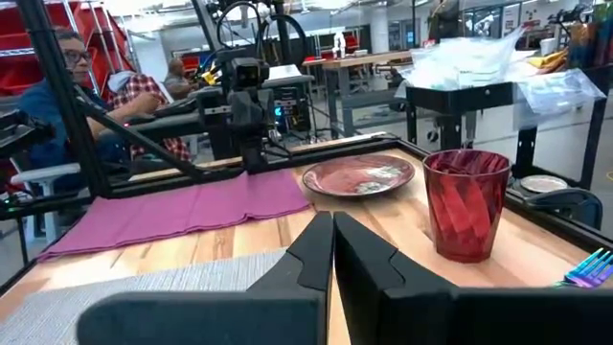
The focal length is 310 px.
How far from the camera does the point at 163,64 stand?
3.70 meters

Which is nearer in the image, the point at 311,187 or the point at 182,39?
the point at 311,187

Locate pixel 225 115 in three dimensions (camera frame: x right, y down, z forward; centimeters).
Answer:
(-14.4, -10.8, 58.2)

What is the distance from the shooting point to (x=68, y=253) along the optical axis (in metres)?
0.50

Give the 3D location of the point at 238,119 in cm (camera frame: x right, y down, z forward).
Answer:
(-11.5, -9.7, 55.6)

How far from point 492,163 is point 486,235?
87mm

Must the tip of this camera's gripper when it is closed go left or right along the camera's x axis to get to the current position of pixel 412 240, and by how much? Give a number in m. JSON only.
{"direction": "right", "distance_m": 0.134}

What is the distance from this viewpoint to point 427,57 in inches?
39.48

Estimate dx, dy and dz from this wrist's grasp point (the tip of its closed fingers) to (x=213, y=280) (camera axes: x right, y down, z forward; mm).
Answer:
(-121, 114, 277)

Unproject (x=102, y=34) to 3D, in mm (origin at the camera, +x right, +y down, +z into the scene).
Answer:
(-1661, -1162, 2571)

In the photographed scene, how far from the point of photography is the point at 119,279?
0.41 meters

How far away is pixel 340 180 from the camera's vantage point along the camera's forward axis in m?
0.61

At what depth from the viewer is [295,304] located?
3.5cm

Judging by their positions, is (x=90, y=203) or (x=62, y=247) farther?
(x=90, y=203)

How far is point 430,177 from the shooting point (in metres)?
0.35

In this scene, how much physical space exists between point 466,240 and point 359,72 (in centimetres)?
259.5

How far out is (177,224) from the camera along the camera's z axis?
539mm

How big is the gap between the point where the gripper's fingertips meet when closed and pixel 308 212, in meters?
0.42

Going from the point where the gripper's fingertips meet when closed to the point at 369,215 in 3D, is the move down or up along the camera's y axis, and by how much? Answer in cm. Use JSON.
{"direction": "down", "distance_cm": 4.6}

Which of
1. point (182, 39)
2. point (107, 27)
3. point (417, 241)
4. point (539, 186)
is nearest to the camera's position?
point (417, 241)

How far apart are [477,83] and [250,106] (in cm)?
68.2

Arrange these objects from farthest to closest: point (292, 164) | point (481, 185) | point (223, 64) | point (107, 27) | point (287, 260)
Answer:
1. point (107, 27)
2. point (292, 164)
3. point (223, 64)
4. point (481, 185)
5. point (287, 260)

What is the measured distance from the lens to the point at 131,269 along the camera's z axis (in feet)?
1.41

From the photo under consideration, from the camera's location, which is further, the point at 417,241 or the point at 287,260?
the point at 417,241

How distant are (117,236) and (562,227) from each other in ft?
2.15

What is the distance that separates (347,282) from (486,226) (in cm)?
32.3

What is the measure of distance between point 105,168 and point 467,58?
1.03 metres
